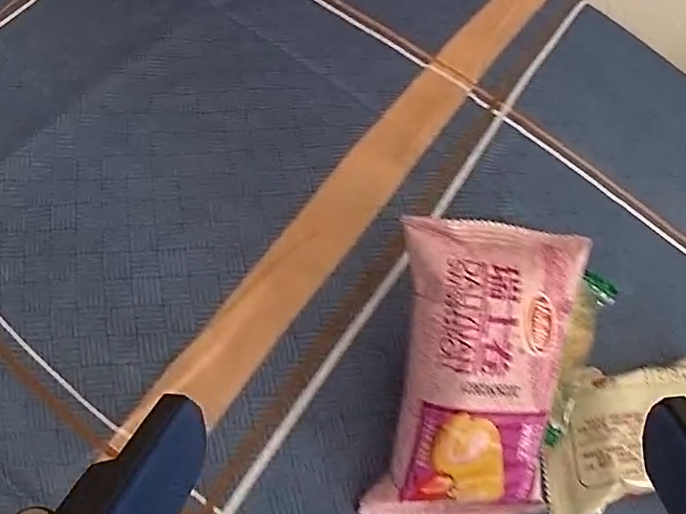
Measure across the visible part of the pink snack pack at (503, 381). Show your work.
Physical size ≈ 4.9 cm
Opposite edges: (406, 366), (557, 390)
Size in pixels = √((557 - 406)² + (390 - 366)²) = 153 px
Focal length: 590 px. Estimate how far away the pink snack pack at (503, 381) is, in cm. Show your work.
Distance from the camera = focal length × physical size / size in pixels = 590 × 4.9 / 153 = 18.9 cm
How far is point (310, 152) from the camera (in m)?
0.243
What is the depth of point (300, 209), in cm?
22.9
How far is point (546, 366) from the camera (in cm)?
17.8
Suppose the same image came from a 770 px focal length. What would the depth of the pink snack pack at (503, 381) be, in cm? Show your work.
Distance from the camera = focal length × physical size / size in pixels = 770 × 4.9 / 153 = 24.7 cm
